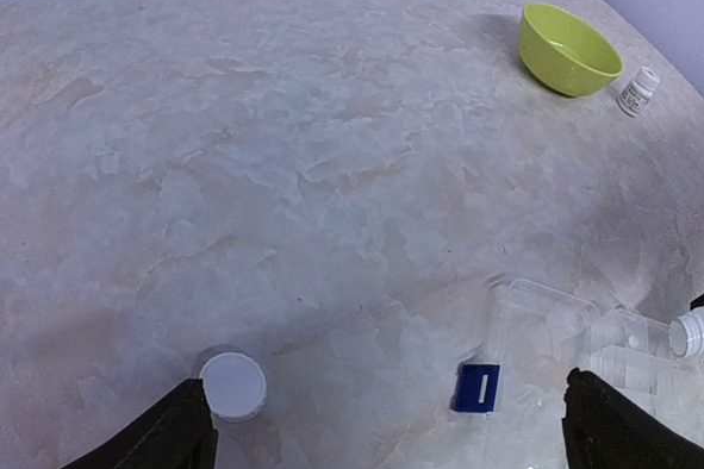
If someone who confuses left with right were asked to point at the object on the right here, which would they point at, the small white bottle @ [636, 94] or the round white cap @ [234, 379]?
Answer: the round white cap
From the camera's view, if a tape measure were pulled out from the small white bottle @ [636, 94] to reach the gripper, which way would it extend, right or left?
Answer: left
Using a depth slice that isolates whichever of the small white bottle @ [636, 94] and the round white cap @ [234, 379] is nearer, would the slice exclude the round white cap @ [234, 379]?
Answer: no
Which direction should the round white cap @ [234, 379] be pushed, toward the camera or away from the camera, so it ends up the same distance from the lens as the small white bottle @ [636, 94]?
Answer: away from the camera
